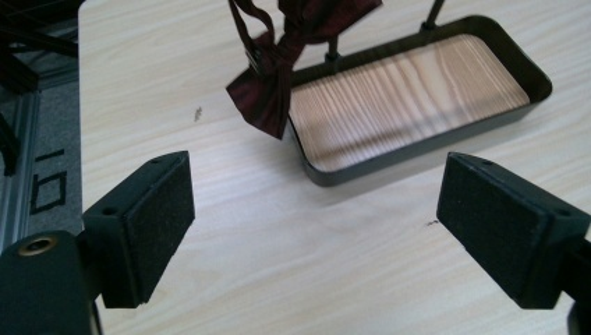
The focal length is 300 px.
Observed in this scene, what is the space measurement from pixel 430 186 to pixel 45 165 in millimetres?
1227

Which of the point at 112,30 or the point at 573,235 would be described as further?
the point at 112,30

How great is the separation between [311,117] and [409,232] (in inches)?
4.69

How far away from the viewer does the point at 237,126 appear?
27.1 cm

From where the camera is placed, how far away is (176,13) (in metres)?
0.34

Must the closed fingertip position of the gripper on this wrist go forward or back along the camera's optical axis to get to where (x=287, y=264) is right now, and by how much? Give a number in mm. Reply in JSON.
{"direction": "forward", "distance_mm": 108}

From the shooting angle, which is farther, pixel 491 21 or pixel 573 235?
pixel 491 21

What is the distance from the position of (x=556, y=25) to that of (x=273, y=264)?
0.34 metres

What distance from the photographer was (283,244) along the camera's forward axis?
0.740 feet

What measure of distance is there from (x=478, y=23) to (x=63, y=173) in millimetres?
1189

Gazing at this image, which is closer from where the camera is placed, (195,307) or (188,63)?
(195,307)

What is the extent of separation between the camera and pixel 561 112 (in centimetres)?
25.2

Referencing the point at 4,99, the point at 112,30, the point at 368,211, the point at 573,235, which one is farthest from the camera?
the point at 4,99

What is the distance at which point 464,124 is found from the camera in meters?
0.22

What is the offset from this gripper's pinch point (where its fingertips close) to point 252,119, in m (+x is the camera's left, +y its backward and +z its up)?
(0.040, -0.106, 0.037)

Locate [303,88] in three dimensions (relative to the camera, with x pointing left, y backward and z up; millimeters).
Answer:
(-7, -269, 70)

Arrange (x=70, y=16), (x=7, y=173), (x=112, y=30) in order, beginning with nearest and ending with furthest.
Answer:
(x=112, y=30)
(x=7, y=173)
(x=70, y=16)

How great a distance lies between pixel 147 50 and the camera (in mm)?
319

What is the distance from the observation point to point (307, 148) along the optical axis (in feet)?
0.81

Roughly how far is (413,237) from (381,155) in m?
0.07

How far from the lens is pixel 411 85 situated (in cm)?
26.1

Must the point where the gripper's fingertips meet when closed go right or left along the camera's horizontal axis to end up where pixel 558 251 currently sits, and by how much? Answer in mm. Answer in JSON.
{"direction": "right", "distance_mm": 48}

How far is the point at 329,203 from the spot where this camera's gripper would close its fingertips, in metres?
0.13

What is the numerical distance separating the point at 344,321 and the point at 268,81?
16.7 cm

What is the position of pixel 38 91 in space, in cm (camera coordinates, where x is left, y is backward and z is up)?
(98.6, -115.0, 29.2)

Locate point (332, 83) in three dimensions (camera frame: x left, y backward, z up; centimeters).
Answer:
(-3.3, -26.9, 7.5)

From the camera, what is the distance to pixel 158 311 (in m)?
0.21
